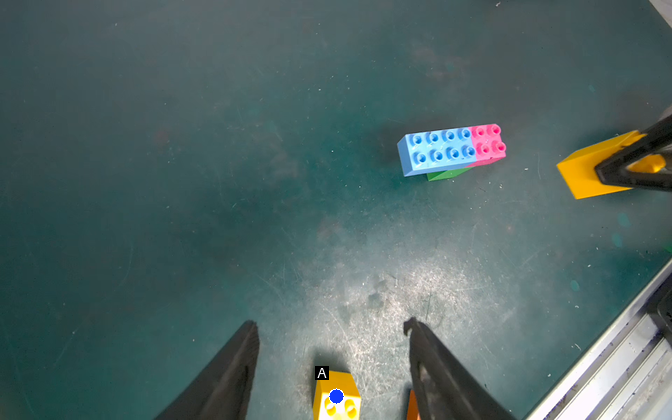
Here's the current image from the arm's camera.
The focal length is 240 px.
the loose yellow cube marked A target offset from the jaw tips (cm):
right: 0.3, then down: 11.6, then forward: 3.6
